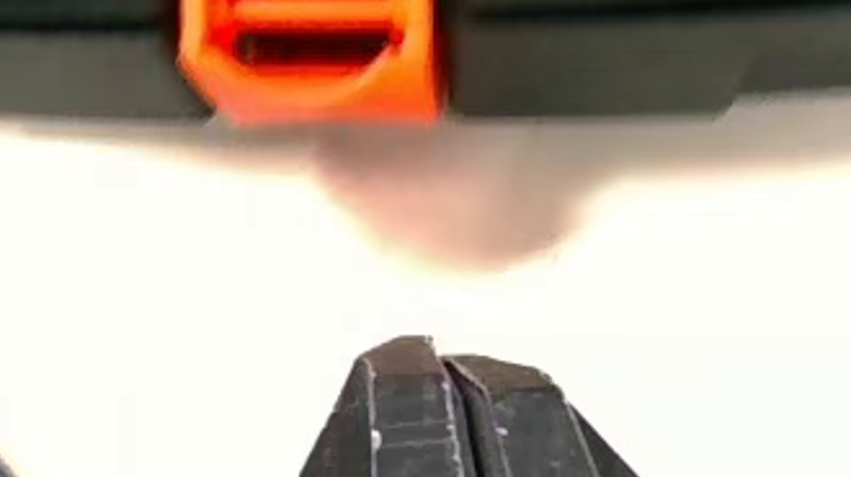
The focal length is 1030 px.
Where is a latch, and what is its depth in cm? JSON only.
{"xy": [313, 6], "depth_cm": 11.3}
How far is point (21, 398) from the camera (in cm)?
13.8
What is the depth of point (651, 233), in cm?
13.8
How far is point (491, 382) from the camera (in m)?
0.082
